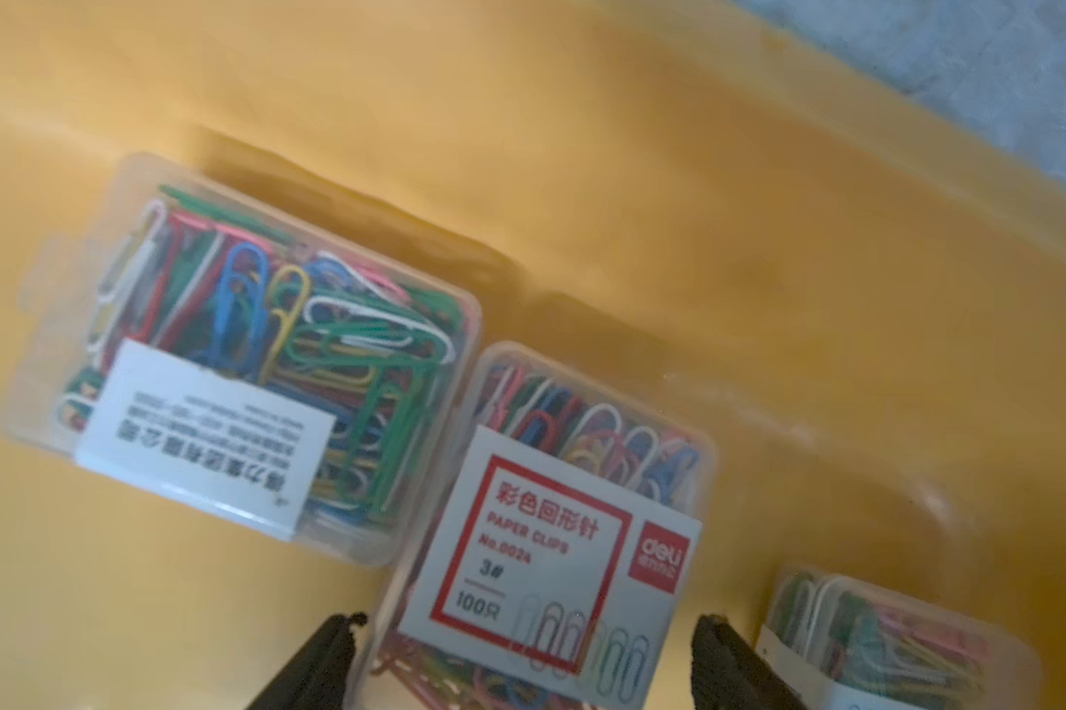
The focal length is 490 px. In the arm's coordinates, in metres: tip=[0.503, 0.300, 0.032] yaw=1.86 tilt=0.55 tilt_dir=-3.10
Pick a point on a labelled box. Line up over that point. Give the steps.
Labelled box: pixel (534, 565)
Going straight down, the gripper lands at: (518, 647)
Gap right in the image ≈ 0.001 m
Gap up in the image ≈ 0.017 m
Image right, in the arm's axes = (cos(yaw), sin(yaw)) = (cos(1.86), sin(1.86)) = (-0.285, 0.958)
Image up, in the arm's axes = (-sin(yaw), cos(yaw)) = (-0.958, -0.285)
Move = gap right × image right + gap up × image up = 0.001 × (-0.285, 0.958) + 0.017 × (-0.958, -0.285) = (-0.017, -0.004) m
New position = tip + move = (0.503, 0.300) + (-0.017, -0.004) = (0.486, 0.296) m
Length of the move = √((-0.017)² + (-0.004)²) = 0.017 m
Lined up before moving (within 0.02 m)? 0.017 < 0.02, so yes
